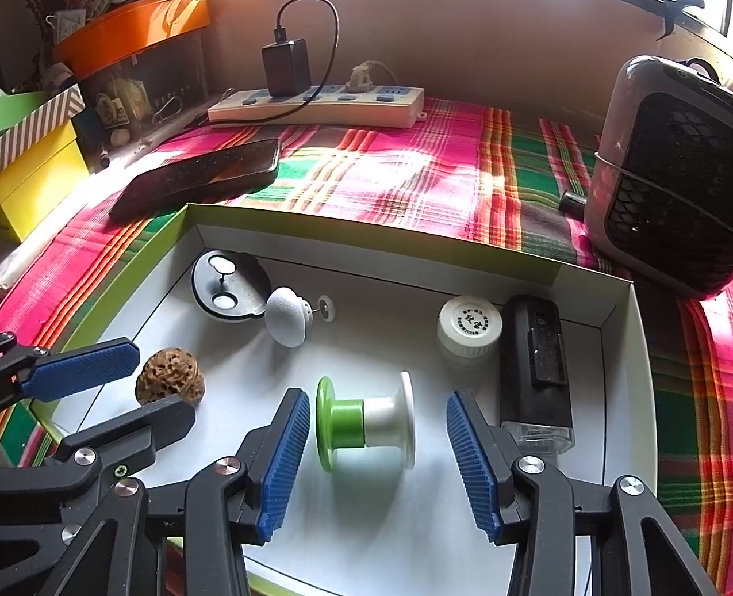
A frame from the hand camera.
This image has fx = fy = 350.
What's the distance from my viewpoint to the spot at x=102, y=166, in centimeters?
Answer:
36.1
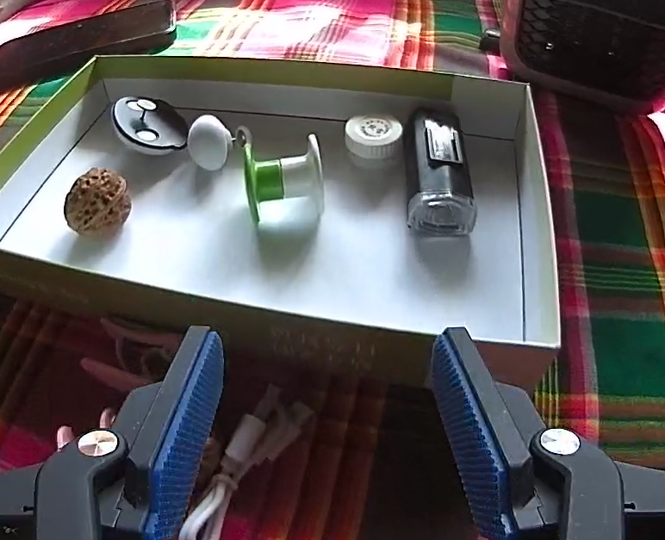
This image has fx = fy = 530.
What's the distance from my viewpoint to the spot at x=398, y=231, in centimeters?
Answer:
22.1
